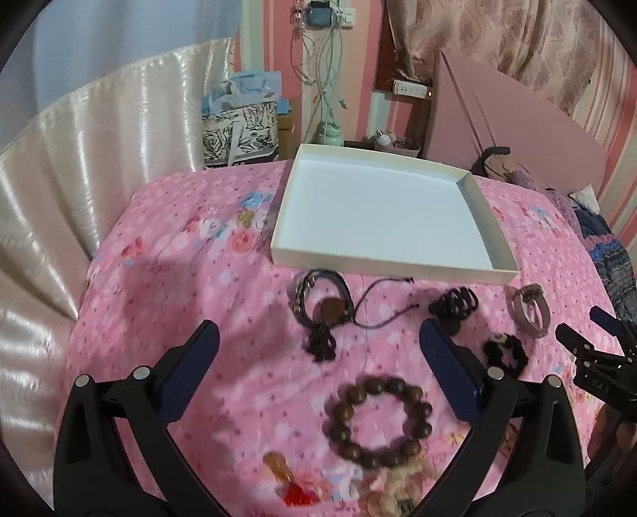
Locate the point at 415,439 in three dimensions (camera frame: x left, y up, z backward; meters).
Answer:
(-0.086, -0.165, -0.159)

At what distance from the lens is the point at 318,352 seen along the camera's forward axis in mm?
217

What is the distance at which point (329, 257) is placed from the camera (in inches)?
10.23

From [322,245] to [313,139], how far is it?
0.86m

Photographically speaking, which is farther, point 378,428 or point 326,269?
point 326,269

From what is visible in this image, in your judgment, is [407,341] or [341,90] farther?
[341,90]

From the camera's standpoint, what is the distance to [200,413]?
6.65 inches

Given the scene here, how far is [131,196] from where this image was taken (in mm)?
365

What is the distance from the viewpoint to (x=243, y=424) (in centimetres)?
17.0

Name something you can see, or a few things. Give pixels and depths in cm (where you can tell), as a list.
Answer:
- red charm (291, 481)
- beige scrunchie (398, 489)
- brown bead bracelet (377, 422)
- black scrunchie bracelet (505, 353)
- pale strap (530, 310)
- brown pendant (324, 304): 25.1 cm

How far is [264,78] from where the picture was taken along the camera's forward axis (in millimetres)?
726

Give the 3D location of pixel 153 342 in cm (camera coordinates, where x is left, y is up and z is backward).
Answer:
(17.0, -9.2, -20.2)

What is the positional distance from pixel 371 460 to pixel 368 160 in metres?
0.43

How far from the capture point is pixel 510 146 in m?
0.85

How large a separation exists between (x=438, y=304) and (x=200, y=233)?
301 mm

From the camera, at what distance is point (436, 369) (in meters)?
0.09

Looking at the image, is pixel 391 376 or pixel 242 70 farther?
pixel 242 70

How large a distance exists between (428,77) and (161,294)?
3.715 ft
